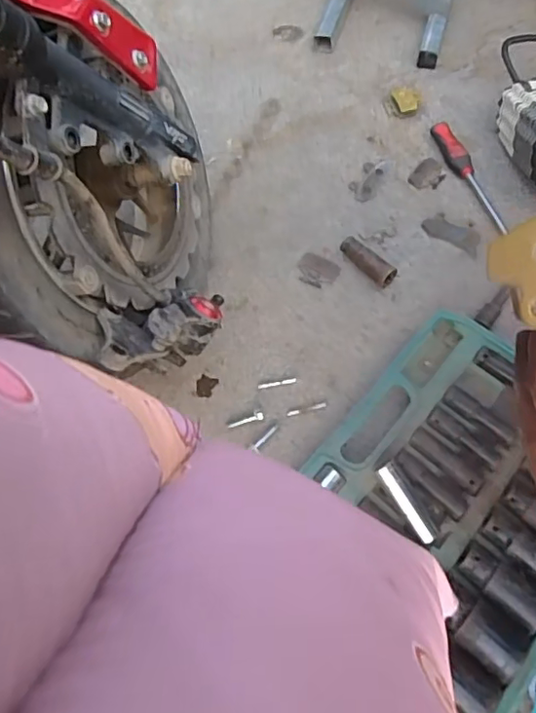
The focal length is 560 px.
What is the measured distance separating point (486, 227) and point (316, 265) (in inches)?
8.87

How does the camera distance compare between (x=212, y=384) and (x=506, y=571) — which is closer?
(x=506, y=571)

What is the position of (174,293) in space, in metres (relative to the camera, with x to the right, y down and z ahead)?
(-0.089, -0.064, 0.555)

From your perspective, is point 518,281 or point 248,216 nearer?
point 518,281

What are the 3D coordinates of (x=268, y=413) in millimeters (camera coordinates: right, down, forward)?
(3, 59, 634)

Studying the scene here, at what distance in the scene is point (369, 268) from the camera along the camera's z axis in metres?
0.67

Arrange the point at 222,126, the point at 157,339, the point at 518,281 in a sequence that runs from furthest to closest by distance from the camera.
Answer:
the point at 222,126, the point at 157,339, the point at 518,281

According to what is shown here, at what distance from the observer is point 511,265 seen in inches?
7.30

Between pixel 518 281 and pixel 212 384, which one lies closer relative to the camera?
pixel 518 281

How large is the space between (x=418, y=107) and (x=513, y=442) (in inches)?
19.40

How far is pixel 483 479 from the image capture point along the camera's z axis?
21.82 inches

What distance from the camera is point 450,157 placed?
0.72 meters

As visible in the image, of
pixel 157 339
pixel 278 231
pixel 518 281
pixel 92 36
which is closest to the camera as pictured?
pixel 518 281

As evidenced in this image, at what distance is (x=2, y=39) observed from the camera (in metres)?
0.33

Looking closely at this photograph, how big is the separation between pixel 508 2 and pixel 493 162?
370mm

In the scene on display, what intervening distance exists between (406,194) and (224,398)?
1.178ft

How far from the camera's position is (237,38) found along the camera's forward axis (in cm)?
88.6

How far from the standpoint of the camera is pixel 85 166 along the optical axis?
0.52m

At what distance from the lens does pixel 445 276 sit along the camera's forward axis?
0.66m

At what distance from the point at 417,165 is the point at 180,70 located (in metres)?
0.43

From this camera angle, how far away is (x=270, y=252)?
0.72m

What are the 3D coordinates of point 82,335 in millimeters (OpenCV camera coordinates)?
(-154, -21, 490)

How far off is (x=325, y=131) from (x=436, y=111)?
16.8 centimetres
